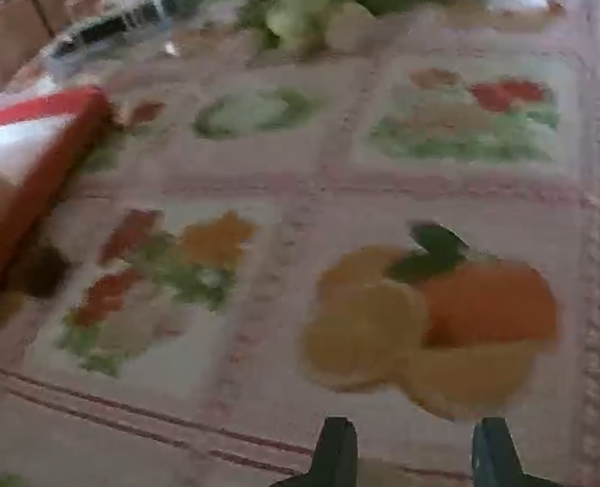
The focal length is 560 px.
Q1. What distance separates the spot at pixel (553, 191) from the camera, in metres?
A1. It's roughly 0.205 metres from the lens.

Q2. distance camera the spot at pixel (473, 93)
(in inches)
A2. About 10.5 inches from the camera.

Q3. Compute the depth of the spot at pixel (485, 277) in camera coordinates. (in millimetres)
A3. That's 187 millimetres.

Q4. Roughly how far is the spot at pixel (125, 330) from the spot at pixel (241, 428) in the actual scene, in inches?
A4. ~3.0 inches

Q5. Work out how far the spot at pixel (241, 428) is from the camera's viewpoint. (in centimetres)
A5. About 17.6 centimetres.

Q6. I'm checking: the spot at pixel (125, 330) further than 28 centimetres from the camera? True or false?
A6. False

